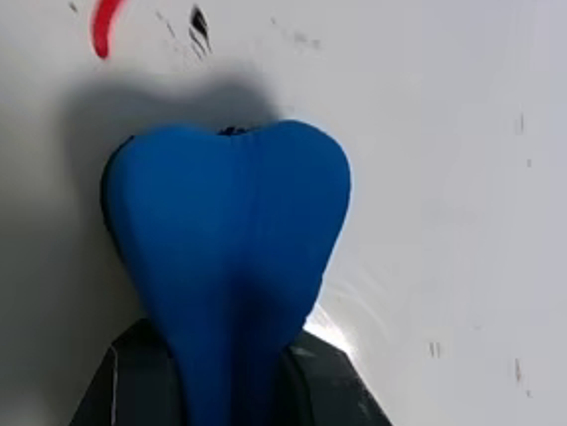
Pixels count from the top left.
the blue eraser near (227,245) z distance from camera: 4.4 inches
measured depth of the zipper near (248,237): can't see any zipper
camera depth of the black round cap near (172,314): not visible
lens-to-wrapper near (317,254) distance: not in the image
